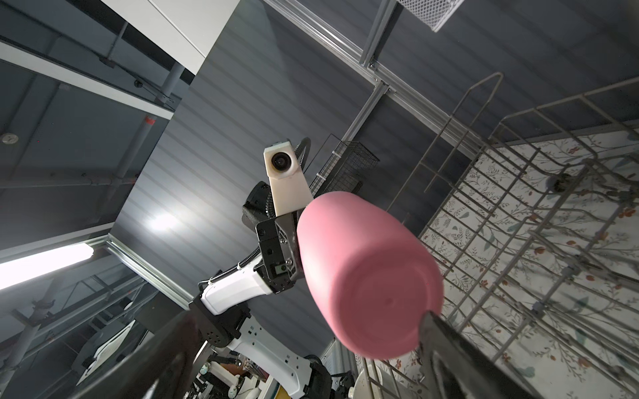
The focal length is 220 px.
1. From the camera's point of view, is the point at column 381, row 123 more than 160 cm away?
no
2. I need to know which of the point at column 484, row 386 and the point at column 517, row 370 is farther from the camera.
point at column 517, row 370
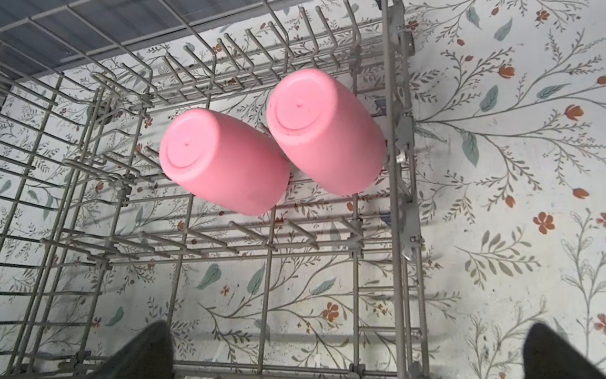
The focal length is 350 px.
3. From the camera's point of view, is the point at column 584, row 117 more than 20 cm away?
yes
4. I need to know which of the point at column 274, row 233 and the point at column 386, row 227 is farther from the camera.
point at column 274, row 233
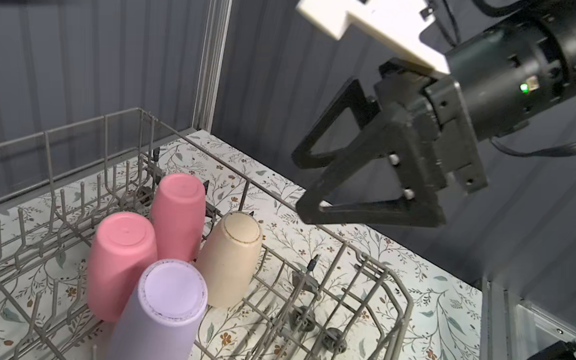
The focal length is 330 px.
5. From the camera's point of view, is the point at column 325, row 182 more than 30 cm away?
no
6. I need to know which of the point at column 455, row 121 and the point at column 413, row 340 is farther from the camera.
point at column 413, row 340
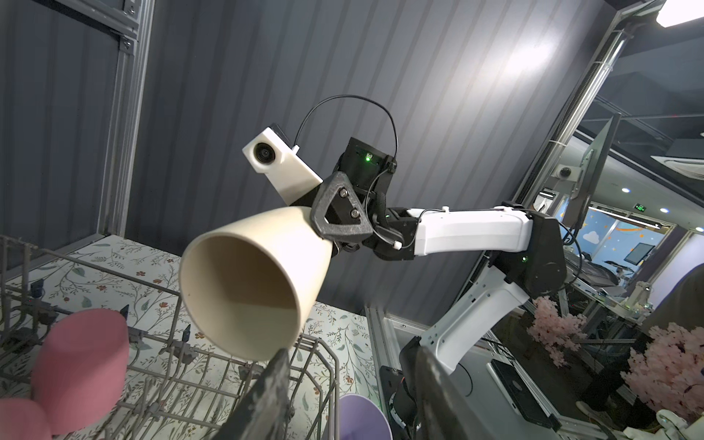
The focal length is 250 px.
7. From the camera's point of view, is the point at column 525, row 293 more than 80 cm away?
no
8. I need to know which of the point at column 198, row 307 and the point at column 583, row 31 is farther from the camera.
point at column 583, row 31
